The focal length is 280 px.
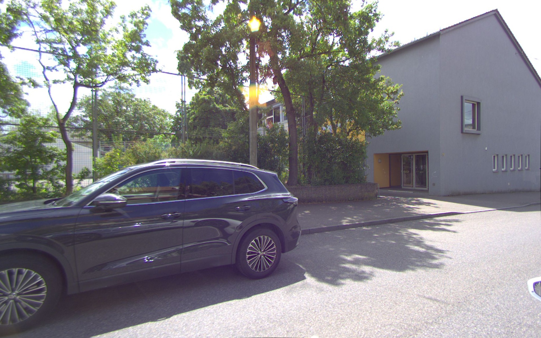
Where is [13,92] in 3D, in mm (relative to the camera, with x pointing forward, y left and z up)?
(7695, 7173, 2101)

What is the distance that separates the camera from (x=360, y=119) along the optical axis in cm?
1139

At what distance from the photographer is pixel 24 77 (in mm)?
7177

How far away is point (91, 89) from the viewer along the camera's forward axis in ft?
30.1

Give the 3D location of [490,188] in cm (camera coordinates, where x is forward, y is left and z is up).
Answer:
(2124, -1665, -129)

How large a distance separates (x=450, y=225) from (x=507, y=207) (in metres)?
7.24

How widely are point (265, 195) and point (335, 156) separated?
982 cm

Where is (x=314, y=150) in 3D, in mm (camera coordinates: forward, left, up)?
(12624, -1918, 906)

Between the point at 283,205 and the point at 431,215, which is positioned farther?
the point at 431,215

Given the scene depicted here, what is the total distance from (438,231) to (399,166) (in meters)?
15.6

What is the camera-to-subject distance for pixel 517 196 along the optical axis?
16974 millimetres

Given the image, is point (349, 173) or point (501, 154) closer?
point (349, 173)

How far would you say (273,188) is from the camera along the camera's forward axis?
14.2 feet

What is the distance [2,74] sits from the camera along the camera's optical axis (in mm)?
7189

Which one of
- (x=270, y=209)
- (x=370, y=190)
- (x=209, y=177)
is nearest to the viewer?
(x=270, y=209)

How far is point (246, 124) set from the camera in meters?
10.3

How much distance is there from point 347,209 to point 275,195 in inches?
258

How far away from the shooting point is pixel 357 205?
37.3ft

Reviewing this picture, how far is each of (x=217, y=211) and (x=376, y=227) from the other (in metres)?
5.61

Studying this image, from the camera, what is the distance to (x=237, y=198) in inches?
152

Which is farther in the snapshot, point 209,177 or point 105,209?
point 209,177

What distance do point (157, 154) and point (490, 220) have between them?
1119 cm

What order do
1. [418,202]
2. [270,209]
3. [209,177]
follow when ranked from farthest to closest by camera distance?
1. [418,202]
2. [209,177]
3. [270,209]
